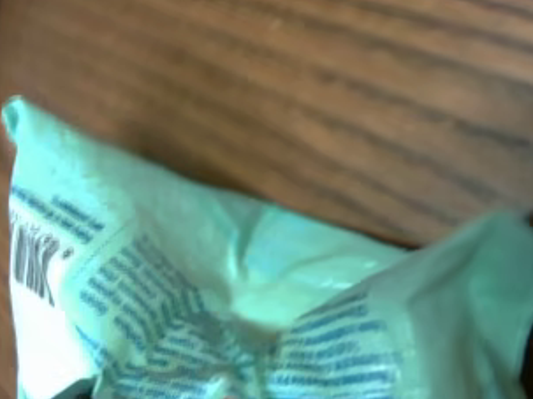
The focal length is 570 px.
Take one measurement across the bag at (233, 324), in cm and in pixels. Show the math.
Real span ≈ 9.0 cm
Endpoints: (13, 305), (523, 350)
Apparent span = √((523 - 13)² + (350 - 305)²) = 512 px
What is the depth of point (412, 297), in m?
0.079
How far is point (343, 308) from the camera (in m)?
0.081
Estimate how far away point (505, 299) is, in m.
0.089
